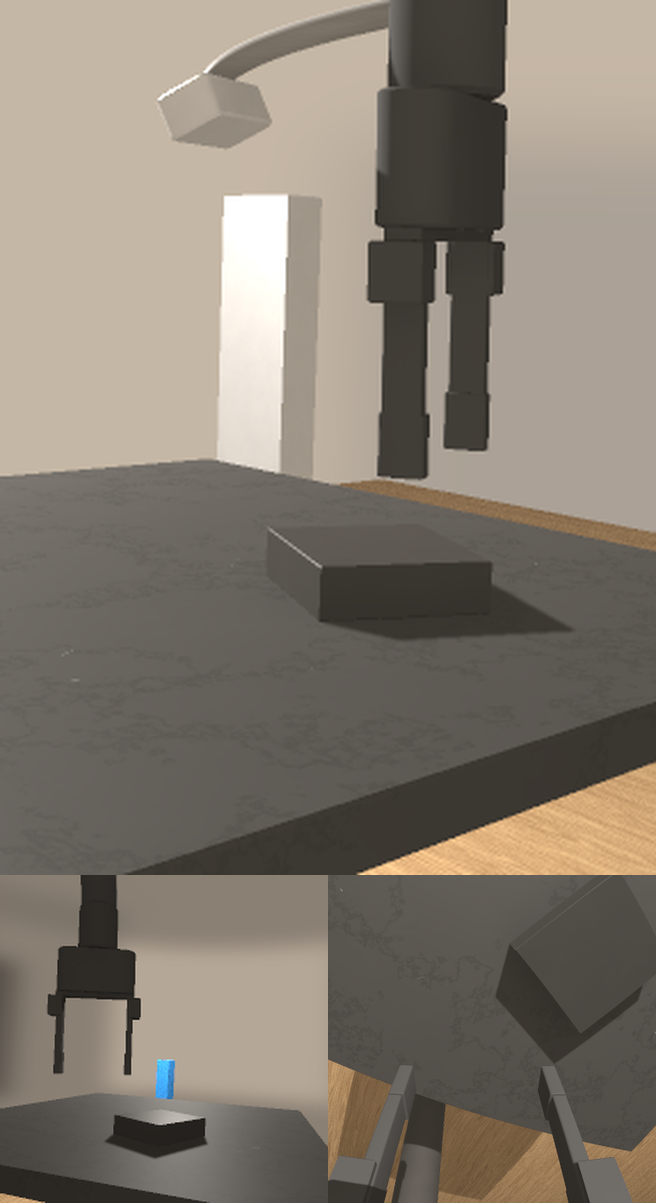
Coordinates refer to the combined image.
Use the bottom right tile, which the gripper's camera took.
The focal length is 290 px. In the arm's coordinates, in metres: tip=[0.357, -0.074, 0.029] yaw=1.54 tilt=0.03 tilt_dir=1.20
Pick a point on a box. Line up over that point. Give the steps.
Box: pixel (592, 949)
Spot straight below the gripper: (474, 1018)
Error right in the image ≈ 0.099 m
Error up in the image ≈ 0.078 m
Image right, in the arm's axes = (cos(yaw), sin(yaw)) = (cos(1.54), sin(1.54)) = (0.031, 1.000)
Image up, in the arm's axes = (-sin(yaw), cos(yaw)) = (-1.000, 0.031)
Move = error right × image right + error up × image up = 0.099 × (0.031, 1.000) + 0.078 × (-1.000, 0.031) = (-0.075, 0.101) m
Goal = tip + move = (0.357, -0.074) + (-0.075, 0.101) = (0.282, 0.027) m
Length of the move = √((-0.075)² + 0.101²) = 0.126 m
Lined up before the move (within 0.02 m)? 0.126 ≥ 0.02, so no
